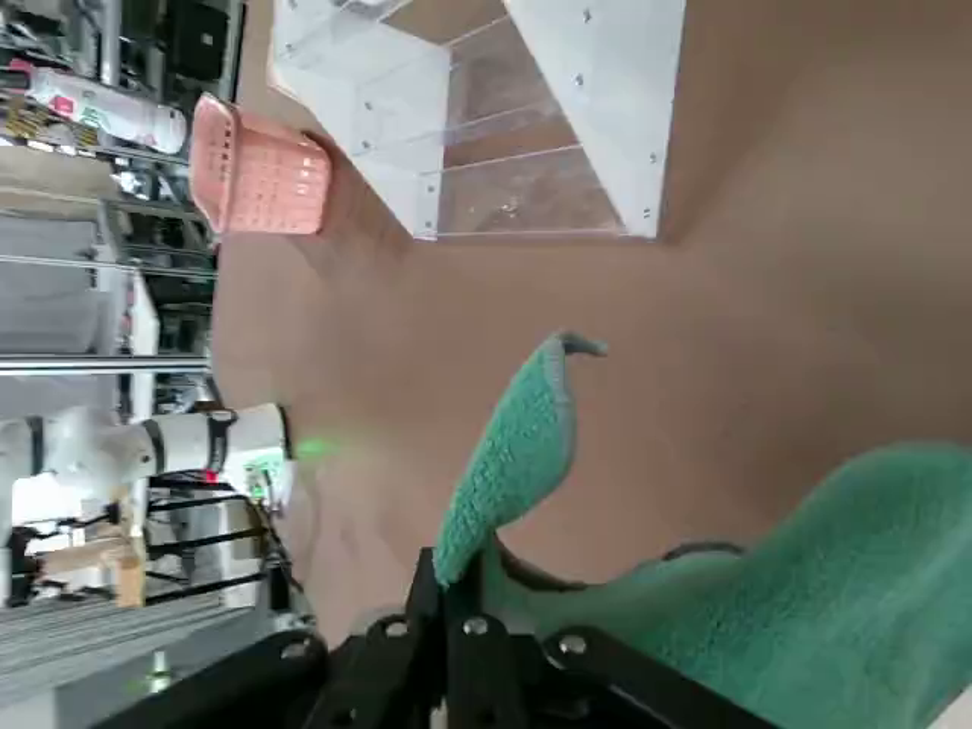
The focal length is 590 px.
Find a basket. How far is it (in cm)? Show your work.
Pixel: (258, 173)
Endpoints: (258, 231), (261, 118)
Span in pixels = √((261 - 258)² + (231 - 118)²) = 113 px
Actual span ≈ 17.9 cm
Depth = focal length × actual span / span in pixels = 590 × 17.9 / 113 = 93.5 cm
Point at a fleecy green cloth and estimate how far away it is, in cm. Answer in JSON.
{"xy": [839, 626], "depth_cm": 14.7}
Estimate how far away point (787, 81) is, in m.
0.409
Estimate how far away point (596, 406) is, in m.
0.553
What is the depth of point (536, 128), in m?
0.610
